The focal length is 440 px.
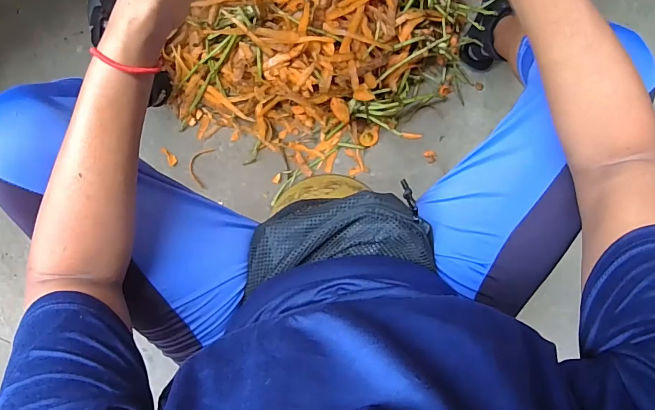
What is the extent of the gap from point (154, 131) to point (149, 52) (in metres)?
0.568

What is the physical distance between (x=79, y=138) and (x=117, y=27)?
83 millimetres

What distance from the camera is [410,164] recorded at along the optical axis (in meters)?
0.854

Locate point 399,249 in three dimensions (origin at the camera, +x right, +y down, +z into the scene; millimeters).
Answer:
(73, 44, 437)

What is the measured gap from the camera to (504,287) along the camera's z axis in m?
0.432

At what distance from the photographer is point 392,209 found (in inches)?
16.96

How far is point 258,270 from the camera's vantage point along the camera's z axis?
1.485 ft

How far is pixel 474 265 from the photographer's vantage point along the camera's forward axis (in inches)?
16.80

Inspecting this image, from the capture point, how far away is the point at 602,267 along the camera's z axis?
23.8 cm

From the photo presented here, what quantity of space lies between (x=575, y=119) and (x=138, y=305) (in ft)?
1.391

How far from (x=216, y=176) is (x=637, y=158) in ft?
2.419

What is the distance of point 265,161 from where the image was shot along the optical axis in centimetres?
84.2

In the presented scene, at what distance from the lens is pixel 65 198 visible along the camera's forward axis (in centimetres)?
27.5

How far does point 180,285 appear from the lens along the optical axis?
41.1 cm

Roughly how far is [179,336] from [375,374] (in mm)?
260

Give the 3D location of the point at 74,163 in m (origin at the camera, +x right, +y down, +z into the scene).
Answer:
(-0.177, -0.026, 0.273)

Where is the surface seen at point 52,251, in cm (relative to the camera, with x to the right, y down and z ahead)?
(-19.6, 3.8, 27.4)
